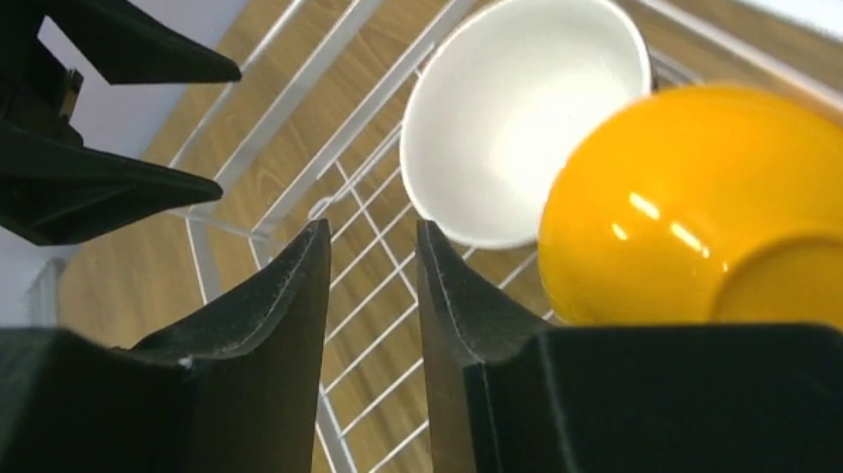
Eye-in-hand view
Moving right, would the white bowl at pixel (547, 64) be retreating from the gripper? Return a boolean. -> true
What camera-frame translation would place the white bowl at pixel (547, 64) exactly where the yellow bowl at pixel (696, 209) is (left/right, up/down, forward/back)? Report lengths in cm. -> 1.0 cm to the right, 5.9 cm down, 11.3 cm back
